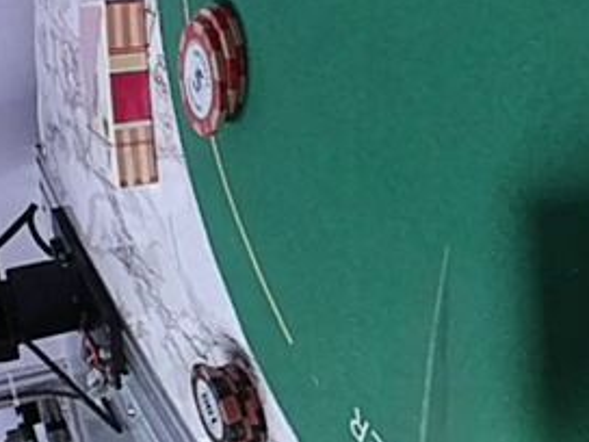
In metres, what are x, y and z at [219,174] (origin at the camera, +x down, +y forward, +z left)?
(-0.017, 0.280, 0.028)

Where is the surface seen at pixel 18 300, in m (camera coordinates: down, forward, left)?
(0.067, 0.579, 0.224)

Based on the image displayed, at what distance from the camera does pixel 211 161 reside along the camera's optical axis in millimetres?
286

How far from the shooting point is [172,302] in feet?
1.27

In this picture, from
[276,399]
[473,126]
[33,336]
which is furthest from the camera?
[33,336]

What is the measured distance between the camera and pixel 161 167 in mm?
355

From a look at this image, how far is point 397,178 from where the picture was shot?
176mm

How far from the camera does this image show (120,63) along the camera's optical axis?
0.34 m

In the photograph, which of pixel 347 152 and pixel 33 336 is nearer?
pixel 347 152

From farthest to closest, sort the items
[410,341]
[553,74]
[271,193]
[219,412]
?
[219,412]
[271,193]
[410,341]
[553,74]

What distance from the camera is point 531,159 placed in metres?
0.14

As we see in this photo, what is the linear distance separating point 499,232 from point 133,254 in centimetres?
32.6

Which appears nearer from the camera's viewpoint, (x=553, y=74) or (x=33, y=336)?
(x=553, y=74)

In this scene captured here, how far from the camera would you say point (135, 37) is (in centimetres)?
34.0

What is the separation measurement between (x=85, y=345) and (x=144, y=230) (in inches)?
8.95

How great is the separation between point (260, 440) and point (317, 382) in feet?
0.25

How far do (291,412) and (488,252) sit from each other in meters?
0.14

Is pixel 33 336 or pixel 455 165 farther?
pixel 33 336

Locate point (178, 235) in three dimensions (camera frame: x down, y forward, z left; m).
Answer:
(0.007, 0.352, 0.055)

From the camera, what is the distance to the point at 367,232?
19.3cm

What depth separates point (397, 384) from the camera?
0.645 ft

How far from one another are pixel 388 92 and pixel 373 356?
0.07 metres

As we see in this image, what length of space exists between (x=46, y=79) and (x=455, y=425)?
0.56m
